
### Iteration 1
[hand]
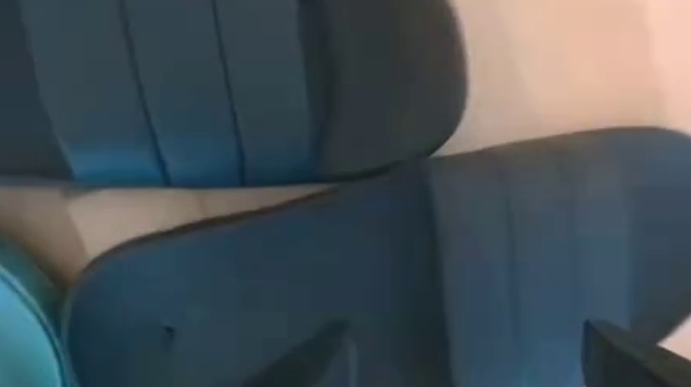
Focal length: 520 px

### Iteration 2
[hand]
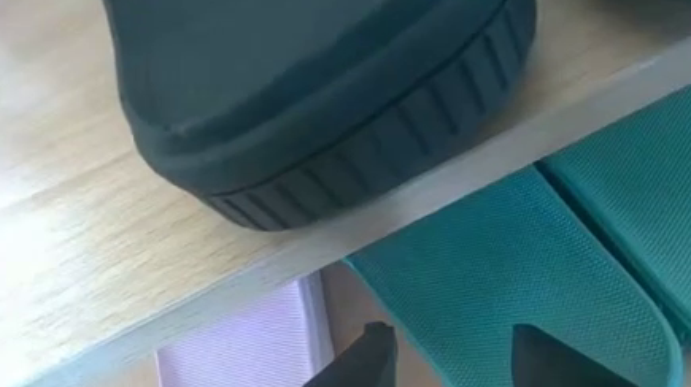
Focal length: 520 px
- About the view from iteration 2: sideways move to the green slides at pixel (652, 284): 3.1 in right
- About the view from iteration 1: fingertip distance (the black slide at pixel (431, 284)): 2.9 in
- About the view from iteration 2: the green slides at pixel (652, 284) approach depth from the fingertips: 3.4 in
